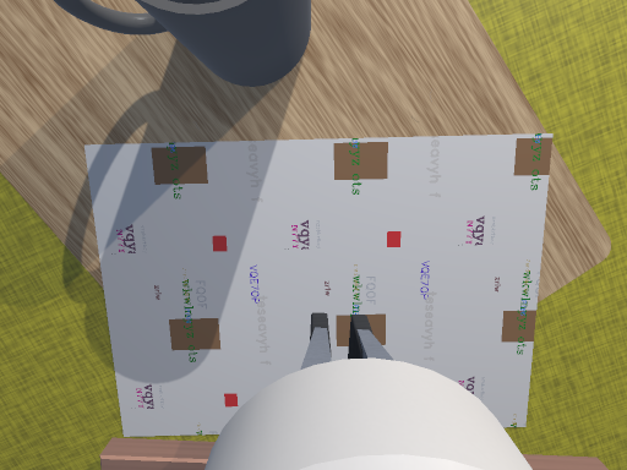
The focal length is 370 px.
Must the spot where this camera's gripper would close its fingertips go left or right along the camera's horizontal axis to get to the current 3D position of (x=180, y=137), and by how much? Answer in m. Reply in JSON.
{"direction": "left", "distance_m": 0.093}

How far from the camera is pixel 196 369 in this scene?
0.27m

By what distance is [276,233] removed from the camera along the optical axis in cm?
24.8

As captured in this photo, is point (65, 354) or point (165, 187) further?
point (65, 354)

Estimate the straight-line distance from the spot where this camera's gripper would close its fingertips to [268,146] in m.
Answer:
0.14

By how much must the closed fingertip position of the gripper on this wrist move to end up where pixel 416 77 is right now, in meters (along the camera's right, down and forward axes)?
(0.054, -0.137, 0.084)

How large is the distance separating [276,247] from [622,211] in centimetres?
23.1

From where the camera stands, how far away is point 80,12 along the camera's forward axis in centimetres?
16.4

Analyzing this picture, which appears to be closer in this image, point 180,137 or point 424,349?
point 180,137

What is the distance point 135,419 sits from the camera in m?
0.27

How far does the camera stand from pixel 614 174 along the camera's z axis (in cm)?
24.2

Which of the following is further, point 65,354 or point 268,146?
point 65,354

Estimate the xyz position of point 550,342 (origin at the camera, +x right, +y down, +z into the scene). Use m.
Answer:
(0.168, 0.076, 0.264)

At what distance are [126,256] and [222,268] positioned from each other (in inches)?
2.52

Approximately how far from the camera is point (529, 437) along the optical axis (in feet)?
0.91

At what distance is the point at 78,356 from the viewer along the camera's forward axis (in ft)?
0.87

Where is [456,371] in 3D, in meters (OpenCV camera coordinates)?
(0.102, 0.098, 0.267)

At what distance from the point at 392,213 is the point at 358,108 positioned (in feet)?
0.23

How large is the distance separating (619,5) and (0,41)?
37.2 centimetres

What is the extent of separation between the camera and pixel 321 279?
254 millimetres

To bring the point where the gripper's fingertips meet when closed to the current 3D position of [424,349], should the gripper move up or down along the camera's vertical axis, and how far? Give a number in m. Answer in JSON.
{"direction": "down", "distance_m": 0.041}

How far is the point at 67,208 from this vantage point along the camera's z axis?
0.801 ft

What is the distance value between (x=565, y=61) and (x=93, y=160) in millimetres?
301

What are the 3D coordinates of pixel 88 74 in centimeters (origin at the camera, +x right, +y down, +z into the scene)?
(-13.8, -9.9, 22.9)
